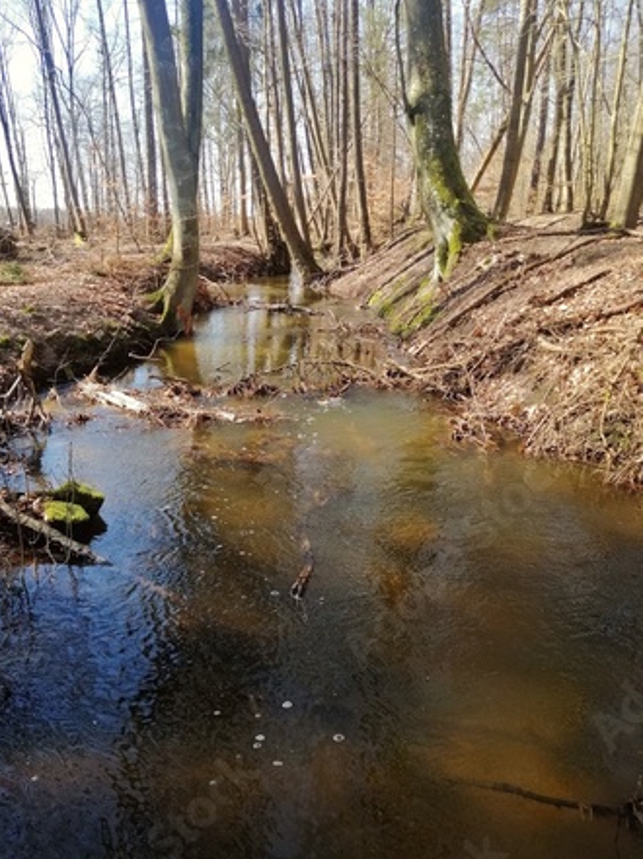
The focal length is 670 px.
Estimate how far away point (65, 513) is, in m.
5.090
